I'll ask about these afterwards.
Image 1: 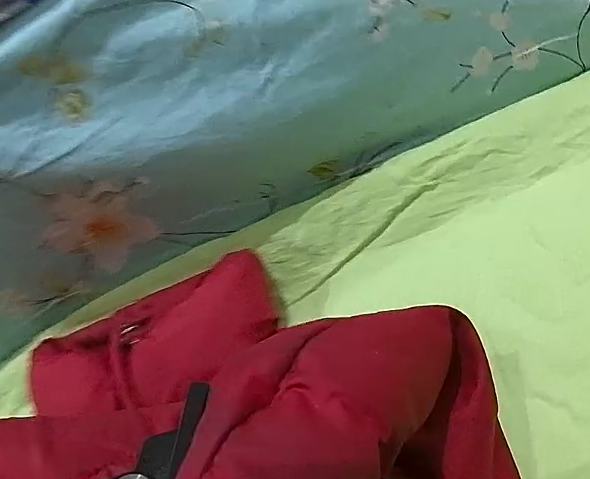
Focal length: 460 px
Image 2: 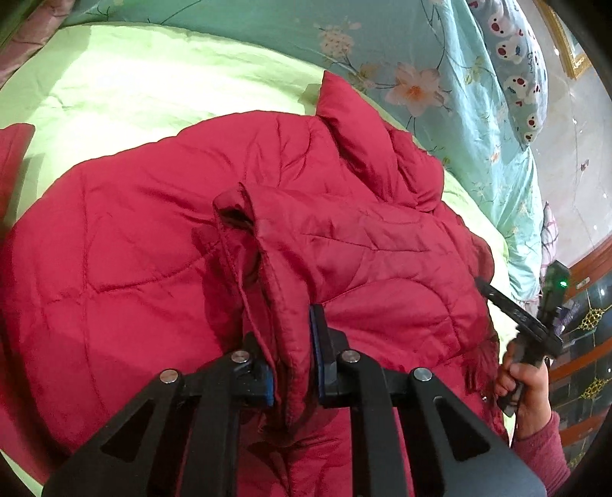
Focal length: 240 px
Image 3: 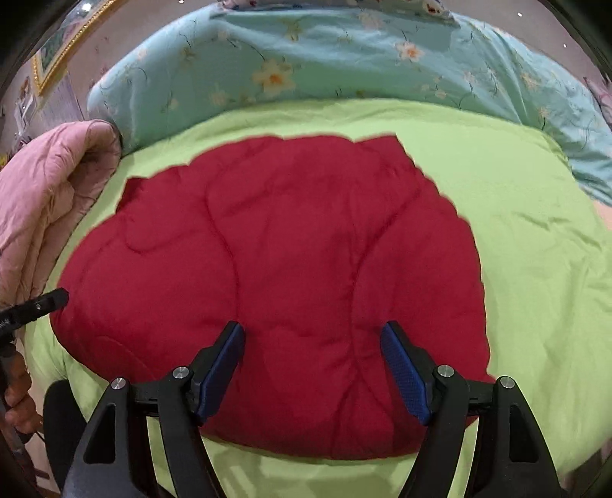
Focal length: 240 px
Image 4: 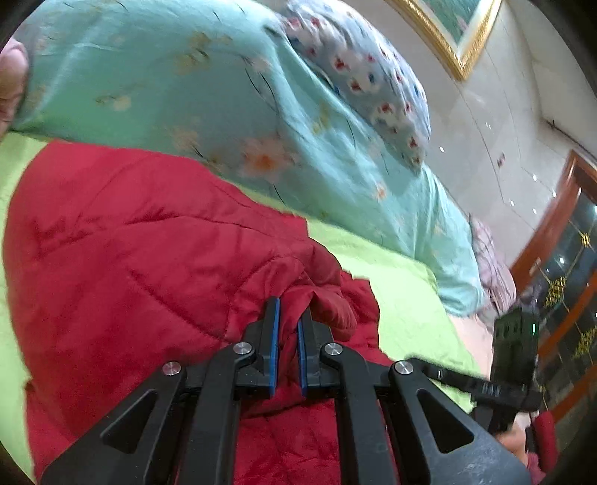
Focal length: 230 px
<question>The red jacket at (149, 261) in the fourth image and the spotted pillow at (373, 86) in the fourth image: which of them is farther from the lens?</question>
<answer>the spotted pillow</answer>
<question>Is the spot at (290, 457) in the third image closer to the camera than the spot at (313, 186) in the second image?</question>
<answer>yes</answer>
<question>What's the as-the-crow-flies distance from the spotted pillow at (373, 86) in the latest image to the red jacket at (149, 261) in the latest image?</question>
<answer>0.517 m</answer>
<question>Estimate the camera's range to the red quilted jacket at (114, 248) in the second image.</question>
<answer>0.087 m</answer>
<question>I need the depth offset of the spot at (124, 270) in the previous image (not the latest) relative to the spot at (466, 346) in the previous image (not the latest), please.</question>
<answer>0.057 m</answer>
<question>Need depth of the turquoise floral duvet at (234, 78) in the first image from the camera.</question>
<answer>0.326 m</answer>
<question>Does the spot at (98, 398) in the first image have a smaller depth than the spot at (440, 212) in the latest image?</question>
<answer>yes</answer>
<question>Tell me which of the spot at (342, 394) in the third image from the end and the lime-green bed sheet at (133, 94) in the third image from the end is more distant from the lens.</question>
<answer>the lime-green bed sheet at (133, 94) in the third image from the end</answer>
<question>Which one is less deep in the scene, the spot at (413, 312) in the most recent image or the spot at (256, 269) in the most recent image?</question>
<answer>the spot at (256, 269) in the most recent image</answer>
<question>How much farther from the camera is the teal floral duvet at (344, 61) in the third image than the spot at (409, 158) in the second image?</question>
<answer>0.097 m</answer>
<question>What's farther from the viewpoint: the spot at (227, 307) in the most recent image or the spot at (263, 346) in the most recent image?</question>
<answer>the spot at (227, 307) in the most recent image</answer>
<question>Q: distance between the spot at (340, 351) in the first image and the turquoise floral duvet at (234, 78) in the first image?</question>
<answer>0.273 m</answer>
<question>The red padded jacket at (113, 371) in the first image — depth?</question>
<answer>0.344 m</answer>
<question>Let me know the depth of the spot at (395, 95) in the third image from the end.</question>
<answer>0.298 m</answer>
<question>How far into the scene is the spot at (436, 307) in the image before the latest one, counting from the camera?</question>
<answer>0.111 m</answer>
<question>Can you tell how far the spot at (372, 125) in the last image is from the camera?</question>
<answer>0.483 m</answer>
